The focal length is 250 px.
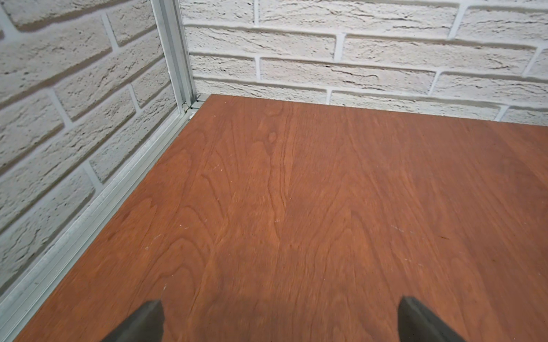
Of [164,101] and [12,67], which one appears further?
[164,101]

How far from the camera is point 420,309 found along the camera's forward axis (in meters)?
0.083

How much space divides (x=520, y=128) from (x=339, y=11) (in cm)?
36.2

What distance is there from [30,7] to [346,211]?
365 millimetres

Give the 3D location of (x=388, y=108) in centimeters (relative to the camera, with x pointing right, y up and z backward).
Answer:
(22.9, 11.6, -47.9)

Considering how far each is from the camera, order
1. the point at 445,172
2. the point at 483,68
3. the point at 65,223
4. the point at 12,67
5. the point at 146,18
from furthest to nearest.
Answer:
the point at 483,68
the point at 146,18
the point at 445,172
the point at 65,223
the point at 12,67

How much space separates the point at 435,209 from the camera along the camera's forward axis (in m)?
0.287

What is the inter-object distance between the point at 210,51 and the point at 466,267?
1.641ft

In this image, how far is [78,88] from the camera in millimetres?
291

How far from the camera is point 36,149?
0.258 m

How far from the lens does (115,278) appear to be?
9.23 inches

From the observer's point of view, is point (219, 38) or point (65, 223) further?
point (219, 38)

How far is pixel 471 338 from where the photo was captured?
19.3 cm

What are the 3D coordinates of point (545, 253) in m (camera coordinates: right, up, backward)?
(0.280, -0.079, -0.245)

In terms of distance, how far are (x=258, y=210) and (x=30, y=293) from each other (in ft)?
0.791

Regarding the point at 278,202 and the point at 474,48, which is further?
the point at 474,48

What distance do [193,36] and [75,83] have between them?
243mm

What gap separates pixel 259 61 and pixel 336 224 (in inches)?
13.29

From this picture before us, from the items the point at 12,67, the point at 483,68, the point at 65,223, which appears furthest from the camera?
the point at 483,68

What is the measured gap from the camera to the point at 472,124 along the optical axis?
1.374 ft

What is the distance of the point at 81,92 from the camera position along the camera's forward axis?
0.295 meters

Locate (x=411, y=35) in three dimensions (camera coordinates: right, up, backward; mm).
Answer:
(228, 210, -396)

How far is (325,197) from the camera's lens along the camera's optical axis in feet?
0.990
